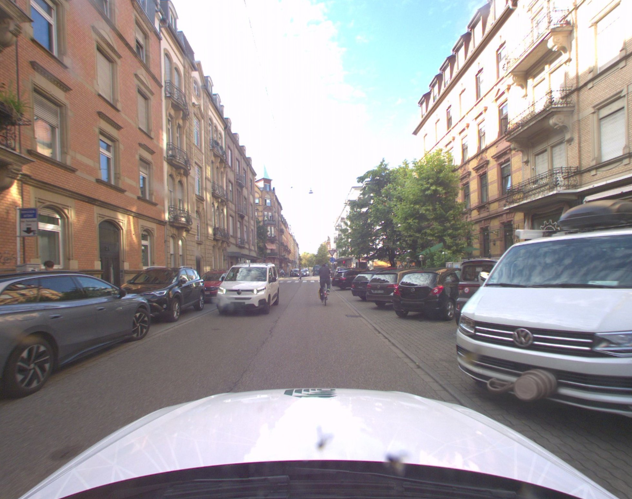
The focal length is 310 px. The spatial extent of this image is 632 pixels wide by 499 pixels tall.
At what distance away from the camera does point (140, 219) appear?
48.4 ft

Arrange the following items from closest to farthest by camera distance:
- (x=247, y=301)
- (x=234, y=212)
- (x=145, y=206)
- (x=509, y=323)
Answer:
1. (x=509, y=323)
2. (x=247, y=301)
3. (x=145, y=206)
4. (x=234, y=212)

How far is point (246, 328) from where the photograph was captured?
8.09 meters

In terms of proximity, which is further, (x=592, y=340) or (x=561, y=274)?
(x=561, y=274)

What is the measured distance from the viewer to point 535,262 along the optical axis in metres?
5.00

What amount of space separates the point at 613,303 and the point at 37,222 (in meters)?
11.3

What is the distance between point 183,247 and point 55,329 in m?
16.5

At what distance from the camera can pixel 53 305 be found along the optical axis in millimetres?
4232

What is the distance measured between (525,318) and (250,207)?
133 ft

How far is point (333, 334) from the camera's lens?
24.3 feet

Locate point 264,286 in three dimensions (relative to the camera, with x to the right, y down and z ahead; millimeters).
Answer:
(-1815, 1292, 10764)

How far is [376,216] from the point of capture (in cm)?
2762

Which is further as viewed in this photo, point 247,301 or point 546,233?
point 247,301

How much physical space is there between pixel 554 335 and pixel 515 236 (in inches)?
86.8

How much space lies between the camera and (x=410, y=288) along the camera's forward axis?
360 inches

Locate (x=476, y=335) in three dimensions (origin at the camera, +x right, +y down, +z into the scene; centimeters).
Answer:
(180, 96, 355)

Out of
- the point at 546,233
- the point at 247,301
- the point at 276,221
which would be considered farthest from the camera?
the point at 276,221

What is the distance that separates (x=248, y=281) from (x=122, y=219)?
6761mm

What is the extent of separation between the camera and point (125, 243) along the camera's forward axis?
13.4 m

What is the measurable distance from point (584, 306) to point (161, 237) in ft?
57.7

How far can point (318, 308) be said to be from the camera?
12157mm

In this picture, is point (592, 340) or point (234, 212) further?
point (234, 212)

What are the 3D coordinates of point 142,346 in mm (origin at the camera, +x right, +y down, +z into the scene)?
(-3543, 1946, 6169)
